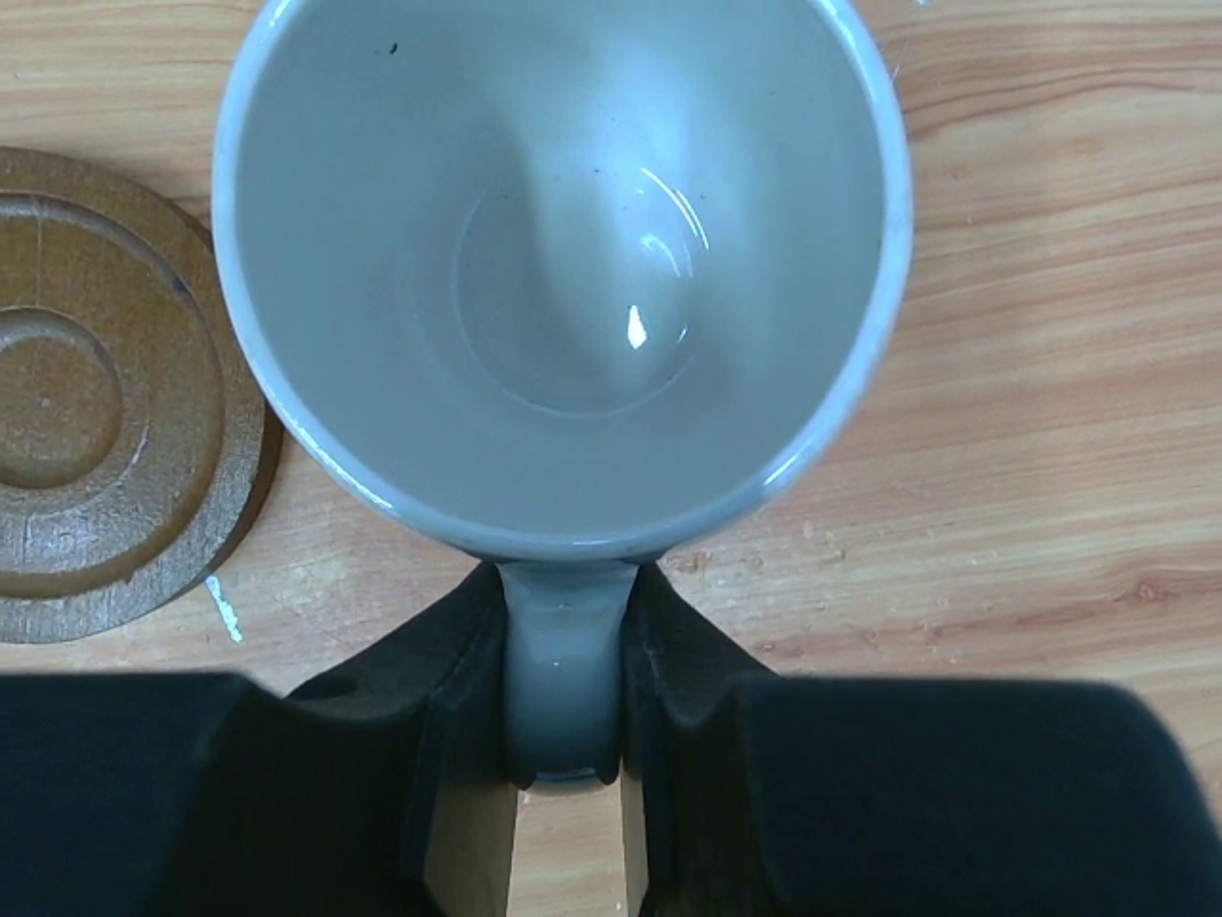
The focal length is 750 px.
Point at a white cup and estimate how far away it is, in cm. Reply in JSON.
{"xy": [562, 258], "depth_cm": 14.0}
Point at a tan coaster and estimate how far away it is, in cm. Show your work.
Pixel: (138, 428)
Endpoints: (140, 188), (140, 614)
Apparent span = 614 - 188 = 426 px
Actual span ~ 9.5 cm
Distance = focal length * actual span / apparent span = 750 * 9.5 / 426 = 16.7 cm
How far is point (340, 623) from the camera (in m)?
0.18
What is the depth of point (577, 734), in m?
0.10
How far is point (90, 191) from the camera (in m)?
0.16
